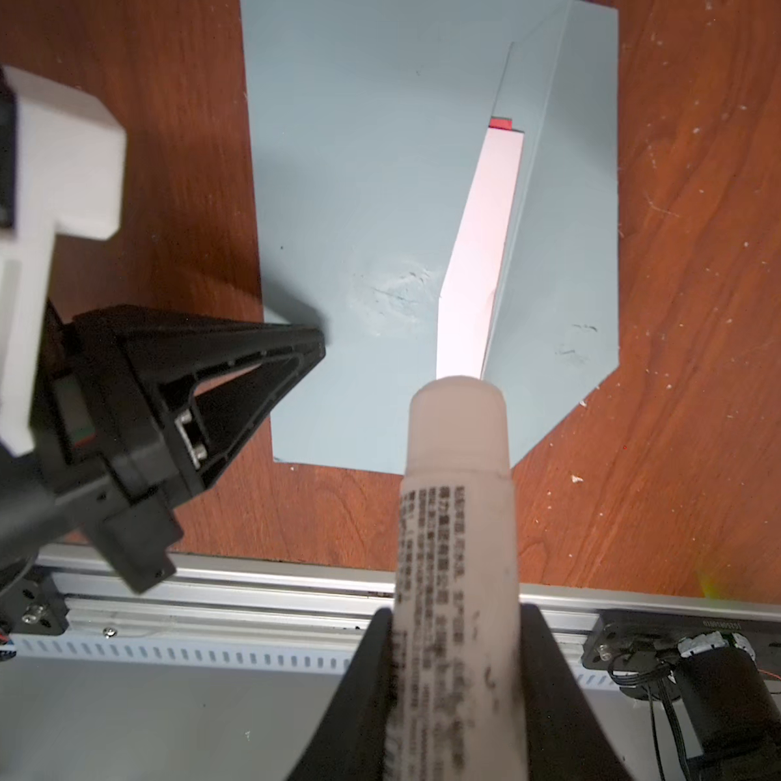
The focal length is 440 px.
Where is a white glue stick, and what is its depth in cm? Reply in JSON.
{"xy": [457, 714], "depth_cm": 6.8}
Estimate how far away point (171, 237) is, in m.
0.19
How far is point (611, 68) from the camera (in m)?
0.16
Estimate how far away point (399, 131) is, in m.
0.17
